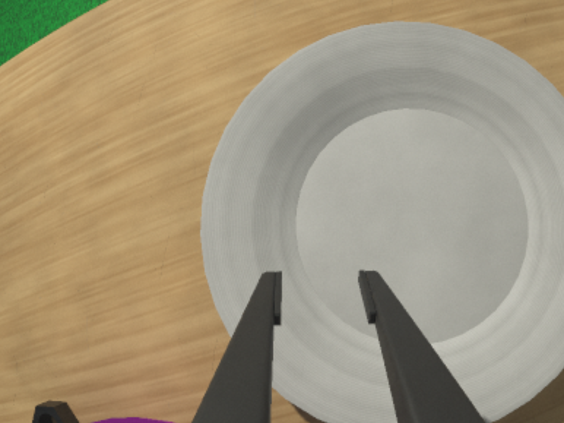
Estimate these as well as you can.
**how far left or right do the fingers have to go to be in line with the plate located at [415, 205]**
That's 0.051 meters to the right.

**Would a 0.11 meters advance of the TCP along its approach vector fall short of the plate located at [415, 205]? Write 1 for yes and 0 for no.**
0

